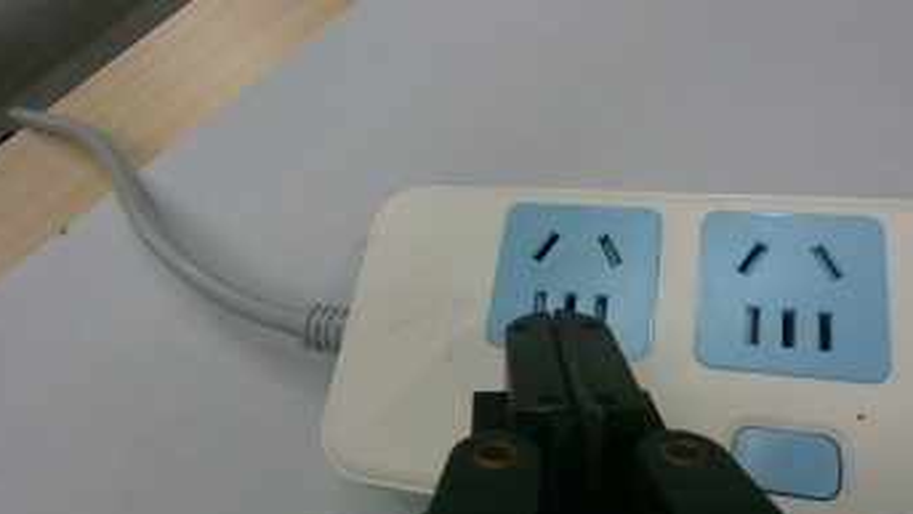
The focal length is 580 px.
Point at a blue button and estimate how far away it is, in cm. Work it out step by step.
Pixel: (789, 459)
Endpoints: (781, 494), (791, 433)
Size in the image = sqrt((791 - 781)**2 + (494 - 433)**2) = 62 px
Actual size ~ 1.1 cm
Distance from the camera = focal length * actual size / size in the image = 580 * 1.1 / 62 = 10.3 cm
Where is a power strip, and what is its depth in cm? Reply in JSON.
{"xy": [839, 328], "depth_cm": 10.8}
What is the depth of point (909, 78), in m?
0.157
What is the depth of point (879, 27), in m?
0.165
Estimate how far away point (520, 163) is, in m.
0.173
